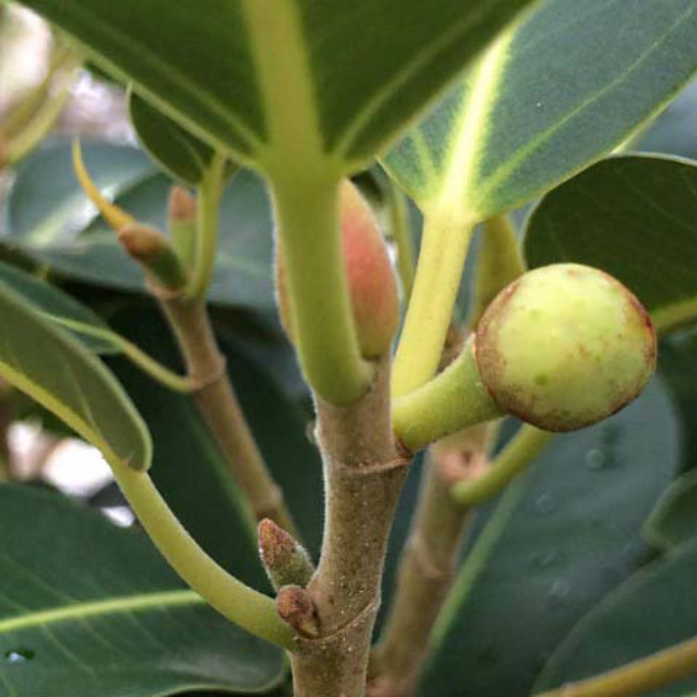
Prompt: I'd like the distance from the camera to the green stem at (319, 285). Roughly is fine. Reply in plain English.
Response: The camera is 17 centimetres from the green stem at (319, 285).

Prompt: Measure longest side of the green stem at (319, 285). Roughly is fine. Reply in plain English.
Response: close to 2 centimetres

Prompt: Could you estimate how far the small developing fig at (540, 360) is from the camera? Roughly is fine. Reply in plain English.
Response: Maybe 17 centimetres.

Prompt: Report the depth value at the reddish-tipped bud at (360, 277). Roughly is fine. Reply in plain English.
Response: 19 centimetres.

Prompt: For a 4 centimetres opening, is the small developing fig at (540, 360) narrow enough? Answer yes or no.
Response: yes

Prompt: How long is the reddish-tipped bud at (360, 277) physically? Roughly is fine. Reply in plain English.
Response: Maybe 2 centimetres.

